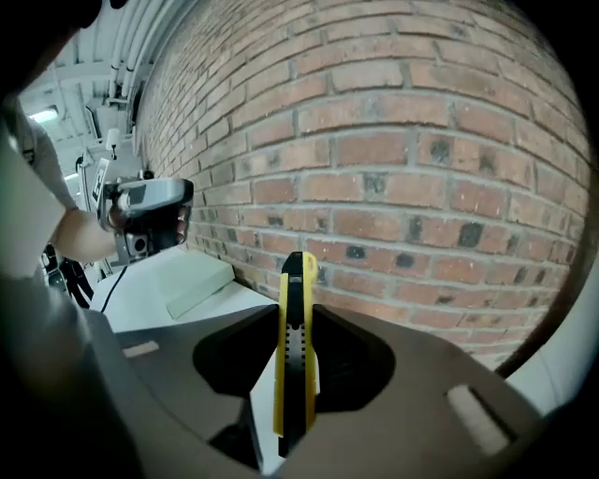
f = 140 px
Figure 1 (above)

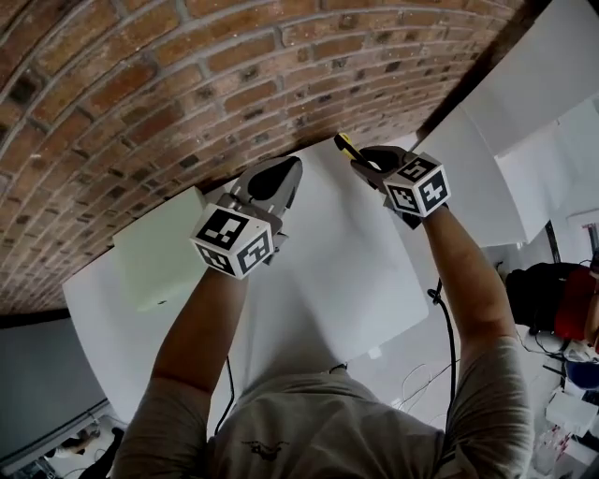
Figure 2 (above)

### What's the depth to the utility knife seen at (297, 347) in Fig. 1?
9.3 centimeters

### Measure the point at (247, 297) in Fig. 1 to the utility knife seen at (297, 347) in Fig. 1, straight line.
35.3 centimeters

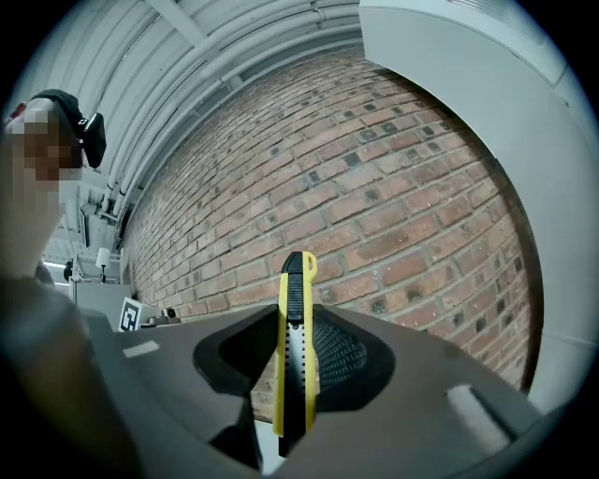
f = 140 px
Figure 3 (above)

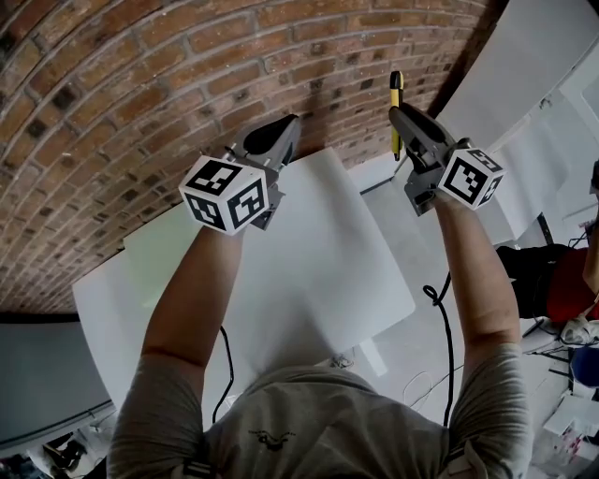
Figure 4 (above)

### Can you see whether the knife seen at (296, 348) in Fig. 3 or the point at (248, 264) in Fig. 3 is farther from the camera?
The point at (248, 264) in Fig. 3

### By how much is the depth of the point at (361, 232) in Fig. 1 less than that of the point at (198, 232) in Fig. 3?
27.4 centimeters

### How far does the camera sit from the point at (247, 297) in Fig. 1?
39.4 centimeters

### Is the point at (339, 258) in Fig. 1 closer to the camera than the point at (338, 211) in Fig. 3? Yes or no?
Yes

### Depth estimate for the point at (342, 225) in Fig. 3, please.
32.3 centimeters

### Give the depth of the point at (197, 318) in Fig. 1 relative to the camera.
30.7 centimeters

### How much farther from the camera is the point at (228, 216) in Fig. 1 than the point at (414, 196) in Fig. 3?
11.3 centimeters

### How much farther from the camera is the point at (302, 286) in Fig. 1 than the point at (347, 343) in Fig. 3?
4.8 centimeters

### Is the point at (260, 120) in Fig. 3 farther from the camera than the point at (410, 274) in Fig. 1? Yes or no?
Yes

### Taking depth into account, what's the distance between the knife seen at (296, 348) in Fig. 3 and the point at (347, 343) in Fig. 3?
5.3 centimeters

